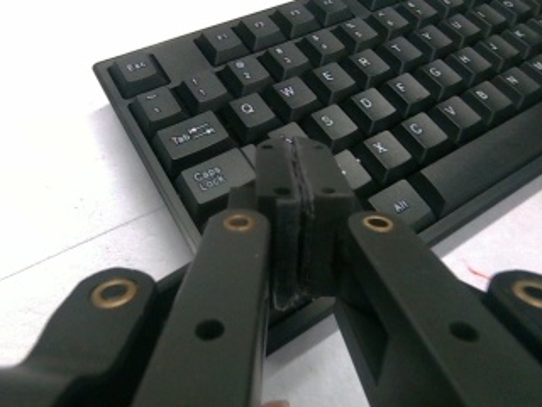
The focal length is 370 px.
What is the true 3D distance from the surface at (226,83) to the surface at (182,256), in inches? 2.8 in
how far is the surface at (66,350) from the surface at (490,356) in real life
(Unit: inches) 2.0 in
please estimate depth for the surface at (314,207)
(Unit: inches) 2.9 in
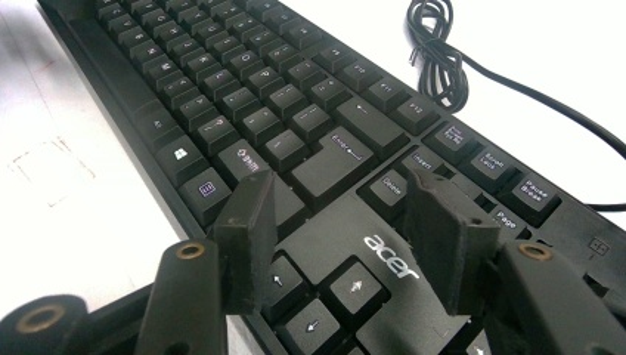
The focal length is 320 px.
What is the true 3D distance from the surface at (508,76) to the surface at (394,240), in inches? 6.0 in
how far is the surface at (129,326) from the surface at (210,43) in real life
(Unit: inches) 6.6 in
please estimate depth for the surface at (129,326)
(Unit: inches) 2.4 in
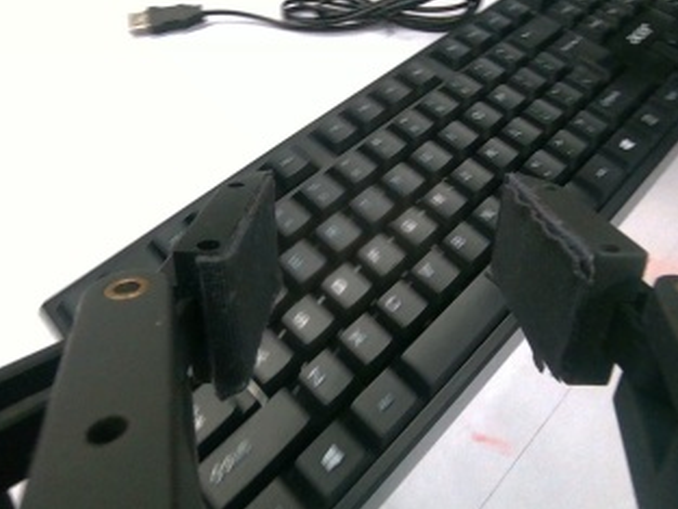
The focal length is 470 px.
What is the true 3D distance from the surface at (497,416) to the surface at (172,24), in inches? 11.1 in
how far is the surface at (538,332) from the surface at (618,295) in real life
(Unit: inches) 0.7 in
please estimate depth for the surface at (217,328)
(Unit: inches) 3.1 in
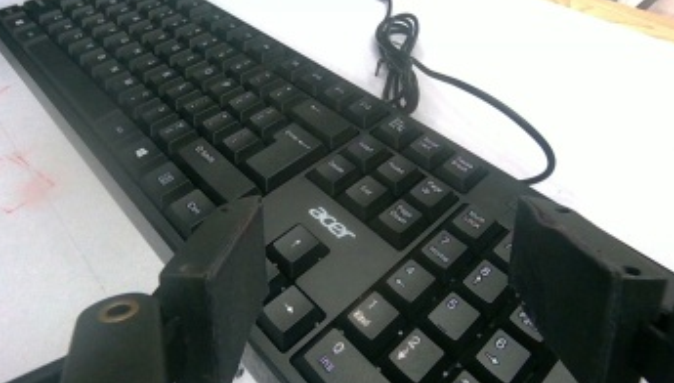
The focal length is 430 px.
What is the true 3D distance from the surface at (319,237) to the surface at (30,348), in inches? 4.4 in
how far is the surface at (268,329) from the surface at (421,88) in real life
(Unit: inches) 7.2 in
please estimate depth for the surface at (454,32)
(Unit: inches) 12.7 in
